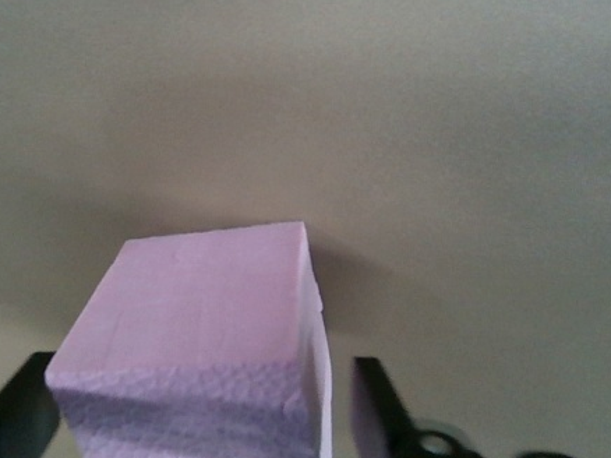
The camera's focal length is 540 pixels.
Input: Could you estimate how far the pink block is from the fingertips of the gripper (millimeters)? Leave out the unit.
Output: 55
